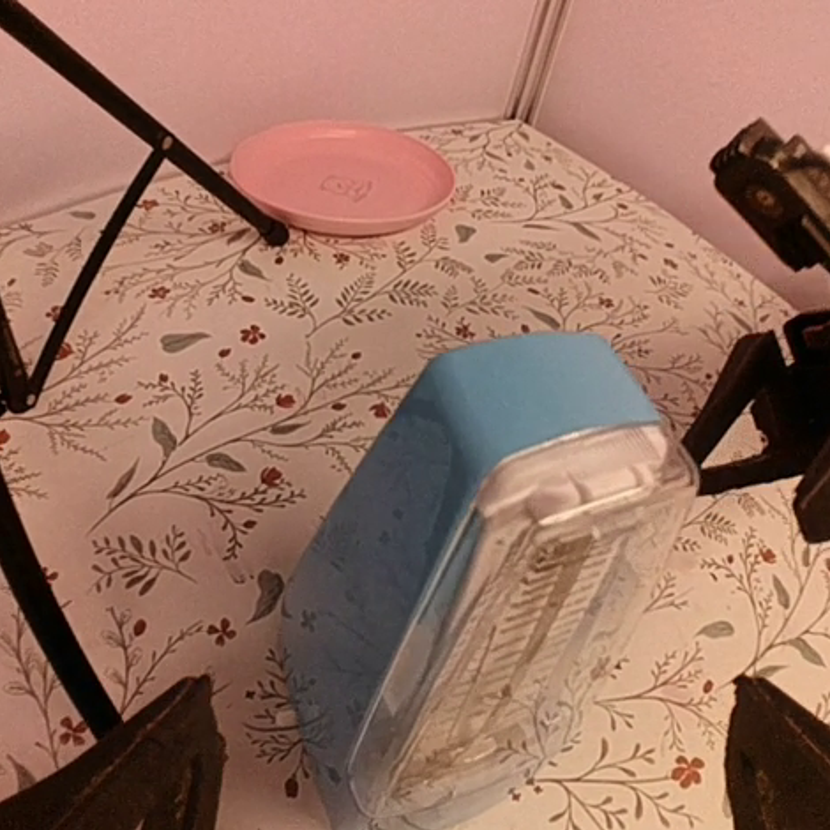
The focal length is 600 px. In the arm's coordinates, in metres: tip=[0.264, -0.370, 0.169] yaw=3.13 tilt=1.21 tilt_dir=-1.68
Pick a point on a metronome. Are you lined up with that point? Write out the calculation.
Metronome: pixel (442, 585)
Going straight down, the gripper lands at: (412, 775)
Gap right in the image ~ -0.007 m (measured parallel to the ground, though from here the point appears right of the landing spot)
Gap up in the image ~ 0.021 m
Image right, in the arm's axes = (cos(yaw), sin(yaw)) = (cos(3.13), sin(3.13)) = (-1.000, 0.012)
Image up, in the arm's axes = (-sin(yaw), cos(yaw)) = (-0.012, -1.000)
Move = gap right * image right + gap up * image up = -0.007 * (-1.000, 0.012) + 0.021 * (-0.012, -1.000) = (0.007, -0.021) m
Target = tip + move = (0.264, -0.370) + (0.007, -0.021) = (0.271, -0.391) m
Distance to move = sqrt(0.007**2 + (-0.021)**2) = 0.022 m
Lined up (within 0.02 m)? 0.022 >= 0.02, so no
